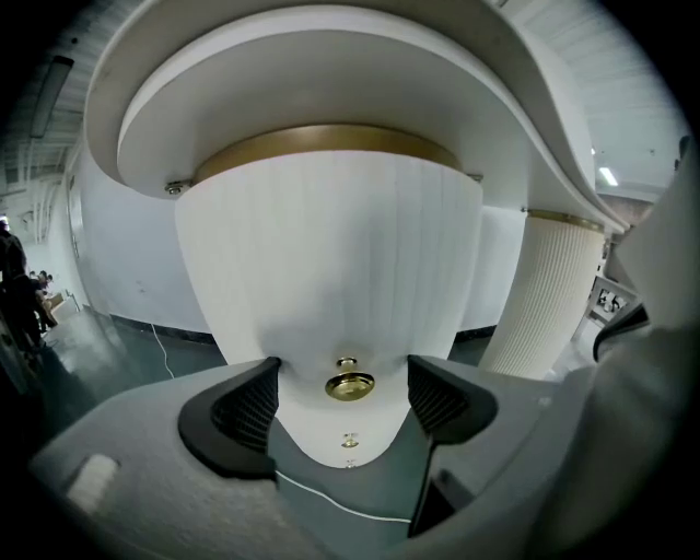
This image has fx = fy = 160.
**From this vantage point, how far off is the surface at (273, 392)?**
around 2.9 inches

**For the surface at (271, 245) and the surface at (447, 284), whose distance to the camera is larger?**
the surface at (447, 284)

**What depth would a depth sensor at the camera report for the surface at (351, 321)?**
around 3.0 inches

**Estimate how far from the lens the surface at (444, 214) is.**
around 2.7 inches

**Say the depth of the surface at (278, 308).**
around 2.8 inches

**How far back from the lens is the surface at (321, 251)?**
around 2.5 inches

